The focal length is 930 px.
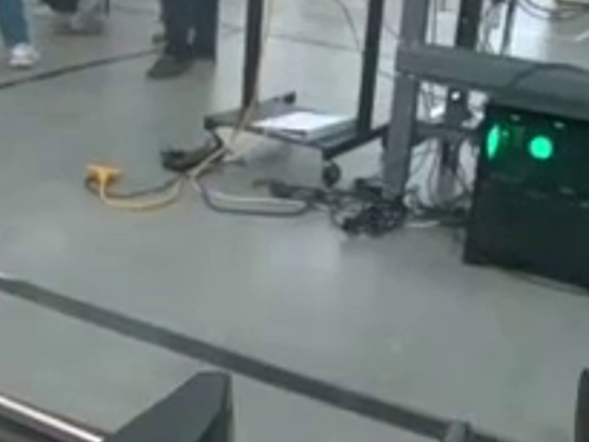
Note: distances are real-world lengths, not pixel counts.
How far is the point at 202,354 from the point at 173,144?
1.512m

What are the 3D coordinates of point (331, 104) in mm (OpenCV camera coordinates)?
(150, -457, 3706)

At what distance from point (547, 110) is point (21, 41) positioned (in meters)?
2.594

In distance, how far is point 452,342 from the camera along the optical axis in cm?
219.0

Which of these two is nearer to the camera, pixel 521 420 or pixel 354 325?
pixel 521 420

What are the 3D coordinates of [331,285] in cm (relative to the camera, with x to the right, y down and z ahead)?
(9.9, 17.0, 244.4)

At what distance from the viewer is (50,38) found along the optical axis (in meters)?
4.795

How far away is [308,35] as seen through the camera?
14.415 feet

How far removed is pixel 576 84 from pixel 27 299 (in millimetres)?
1521

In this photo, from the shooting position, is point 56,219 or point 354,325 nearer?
point 354,325

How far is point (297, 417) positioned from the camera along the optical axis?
187.3cm

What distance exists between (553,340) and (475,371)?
0.884ft

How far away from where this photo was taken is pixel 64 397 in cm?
190.0

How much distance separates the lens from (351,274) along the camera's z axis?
8.286 ft

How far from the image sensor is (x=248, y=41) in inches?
136.56

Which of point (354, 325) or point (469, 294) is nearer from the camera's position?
point (354, 325)

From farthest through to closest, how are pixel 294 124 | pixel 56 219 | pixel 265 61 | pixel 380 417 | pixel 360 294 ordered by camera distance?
pixel 265 61 > pixel 294 124 > pixel 56 219 > pixel 360 294 > pixel 380 417

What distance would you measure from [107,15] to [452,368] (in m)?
3.592

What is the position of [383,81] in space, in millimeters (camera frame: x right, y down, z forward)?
(335, -518, 3503)

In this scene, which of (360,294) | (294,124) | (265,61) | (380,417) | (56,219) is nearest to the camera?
(380,417)

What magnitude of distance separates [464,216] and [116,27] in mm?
2867

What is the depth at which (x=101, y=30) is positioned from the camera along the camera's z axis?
4991mm

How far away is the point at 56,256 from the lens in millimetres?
2521
